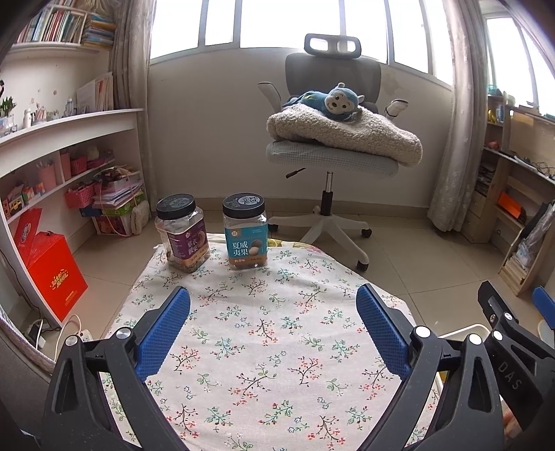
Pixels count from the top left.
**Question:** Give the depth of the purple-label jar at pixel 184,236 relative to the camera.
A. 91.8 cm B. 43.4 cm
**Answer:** B

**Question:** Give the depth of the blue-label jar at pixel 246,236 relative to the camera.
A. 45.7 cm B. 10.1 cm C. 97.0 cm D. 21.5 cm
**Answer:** A

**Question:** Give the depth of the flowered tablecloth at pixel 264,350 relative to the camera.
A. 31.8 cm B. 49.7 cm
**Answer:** A

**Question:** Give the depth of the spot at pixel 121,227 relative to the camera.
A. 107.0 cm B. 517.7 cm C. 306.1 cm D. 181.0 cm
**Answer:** A

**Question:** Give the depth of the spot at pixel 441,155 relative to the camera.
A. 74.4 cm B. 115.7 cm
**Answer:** B

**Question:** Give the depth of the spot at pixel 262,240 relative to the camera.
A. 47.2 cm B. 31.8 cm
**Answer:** A

